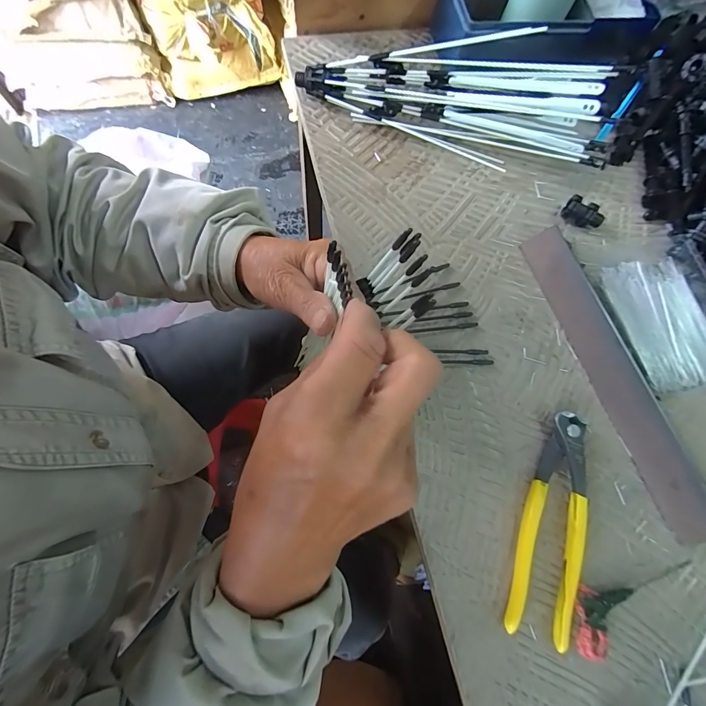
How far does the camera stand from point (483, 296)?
346mm

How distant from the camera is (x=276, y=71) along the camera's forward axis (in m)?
1.426

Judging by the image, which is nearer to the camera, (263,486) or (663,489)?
(263,486)

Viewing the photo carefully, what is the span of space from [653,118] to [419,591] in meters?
1.123

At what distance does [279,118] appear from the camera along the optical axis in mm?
1461

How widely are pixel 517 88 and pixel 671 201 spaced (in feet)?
0.654

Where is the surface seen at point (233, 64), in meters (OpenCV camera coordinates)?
(-0.438, -1.057, 1.362)

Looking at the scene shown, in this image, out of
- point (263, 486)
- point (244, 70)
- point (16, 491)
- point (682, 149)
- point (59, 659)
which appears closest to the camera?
point (263, 486)

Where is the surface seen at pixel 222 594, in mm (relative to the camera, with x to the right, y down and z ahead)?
(-59, 110, 169)

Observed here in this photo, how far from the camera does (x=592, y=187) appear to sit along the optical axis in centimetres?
40.7

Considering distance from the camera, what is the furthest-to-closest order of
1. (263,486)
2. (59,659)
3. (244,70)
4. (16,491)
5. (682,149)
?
(244,70) > (682,149) > (59,659) > (16,491) > (263,486)

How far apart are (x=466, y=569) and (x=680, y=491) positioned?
184 millimetres

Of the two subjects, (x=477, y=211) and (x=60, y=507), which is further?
(x=477, y=211)

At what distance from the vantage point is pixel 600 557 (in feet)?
0.947

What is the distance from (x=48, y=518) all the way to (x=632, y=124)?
640 mm

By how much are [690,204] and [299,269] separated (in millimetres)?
417

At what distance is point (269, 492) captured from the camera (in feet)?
0.471

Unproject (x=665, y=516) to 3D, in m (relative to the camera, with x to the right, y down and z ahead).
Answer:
(0.254, 0.133, 0.302)

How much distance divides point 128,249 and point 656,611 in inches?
18.86

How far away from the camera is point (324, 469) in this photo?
0.130 metres

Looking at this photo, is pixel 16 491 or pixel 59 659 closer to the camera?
pixel 16 491

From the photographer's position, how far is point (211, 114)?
1.445 meters

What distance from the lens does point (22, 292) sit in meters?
0.209
